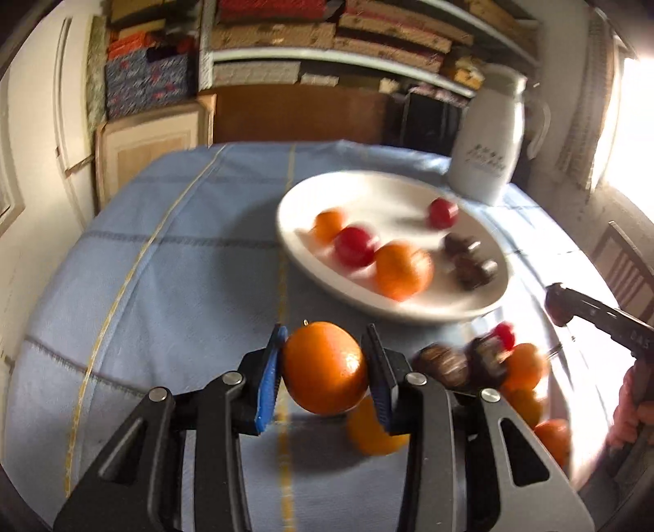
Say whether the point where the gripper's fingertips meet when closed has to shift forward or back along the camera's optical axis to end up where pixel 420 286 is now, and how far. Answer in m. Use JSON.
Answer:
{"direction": "forward", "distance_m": 0.045}

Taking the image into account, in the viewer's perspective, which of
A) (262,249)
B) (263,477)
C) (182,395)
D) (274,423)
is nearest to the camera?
(182,395)

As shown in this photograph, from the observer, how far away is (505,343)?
16.2cm

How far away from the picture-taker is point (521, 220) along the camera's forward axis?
40.3 cm

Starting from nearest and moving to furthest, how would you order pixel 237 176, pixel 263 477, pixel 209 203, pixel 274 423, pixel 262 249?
pixel 263 477 → pixel 274 423 → pixel 262 249 → pixel 209 203 → pixel 237 176

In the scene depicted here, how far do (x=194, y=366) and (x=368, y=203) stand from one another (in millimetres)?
277

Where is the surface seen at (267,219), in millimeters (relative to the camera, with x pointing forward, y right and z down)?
(284, -66, -58)

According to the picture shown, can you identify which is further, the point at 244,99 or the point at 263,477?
the point at 244,99

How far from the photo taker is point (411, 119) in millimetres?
944

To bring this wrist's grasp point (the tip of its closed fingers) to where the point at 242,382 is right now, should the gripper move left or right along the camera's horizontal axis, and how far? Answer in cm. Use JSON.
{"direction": "left", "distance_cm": 2.6}

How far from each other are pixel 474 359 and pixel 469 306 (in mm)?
56

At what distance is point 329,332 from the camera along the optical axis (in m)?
0.10

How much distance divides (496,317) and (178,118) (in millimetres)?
1222

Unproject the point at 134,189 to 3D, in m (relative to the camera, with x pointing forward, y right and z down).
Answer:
(0.317, -0.318, -0.134)

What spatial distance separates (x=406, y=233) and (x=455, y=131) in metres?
1.09

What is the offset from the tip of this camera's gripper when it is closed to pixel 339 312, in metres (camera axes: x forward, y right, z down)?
(0.066, 0.012, -0.001)

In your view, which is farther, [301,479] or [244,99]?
[244,99]

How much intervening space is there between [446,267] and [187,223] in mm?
296

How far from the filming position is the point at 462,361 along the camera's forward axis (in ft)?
0.48

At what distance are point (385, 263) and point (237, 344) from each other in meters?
0.12

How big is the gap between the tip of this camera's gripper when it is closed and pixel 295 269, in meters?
0.11

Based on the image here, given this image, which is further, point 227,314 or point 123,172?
point 123,172

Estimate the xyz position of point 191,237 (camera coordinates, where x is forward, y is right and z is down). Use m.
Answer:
(0.245, -0.144, -0.035)

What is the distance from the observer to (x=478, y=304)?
0.19 m

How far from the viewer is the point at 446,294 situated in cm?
21.1

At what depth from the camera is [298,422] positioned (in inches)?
5.15

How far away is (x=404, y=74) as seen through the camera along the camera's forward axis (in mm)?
889
